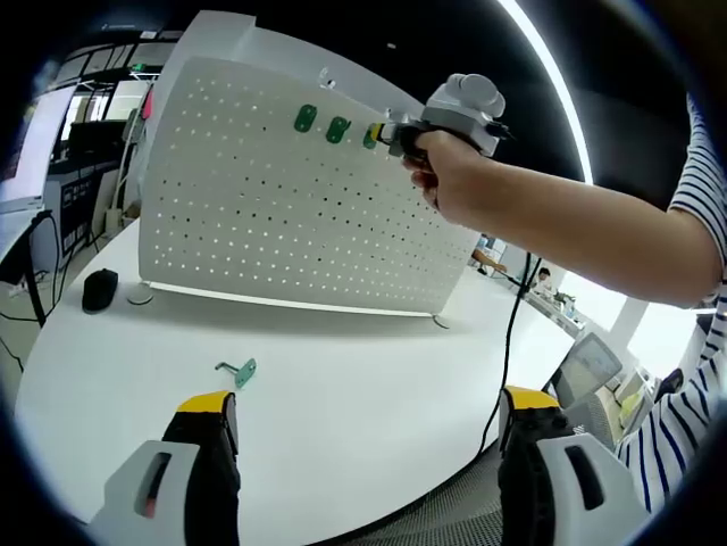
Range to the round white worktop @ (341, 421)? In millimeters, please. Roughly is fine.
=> 252 mm
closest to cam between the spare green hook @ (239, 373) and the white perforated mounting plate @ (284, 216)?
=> the spare green hook
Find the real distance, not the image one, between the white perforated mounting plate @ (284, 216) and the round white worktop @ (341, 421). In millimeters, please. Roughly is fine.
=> 300 mm
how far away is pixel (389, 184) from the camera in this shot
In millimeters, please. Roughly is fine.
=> 400 mm
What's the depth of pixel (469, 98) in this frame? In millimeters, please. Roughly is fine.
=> 164 mm
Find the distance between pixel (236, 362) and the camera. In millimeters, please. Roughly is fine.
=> 266 mm
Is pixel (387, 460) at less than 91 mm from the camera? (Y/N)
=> N
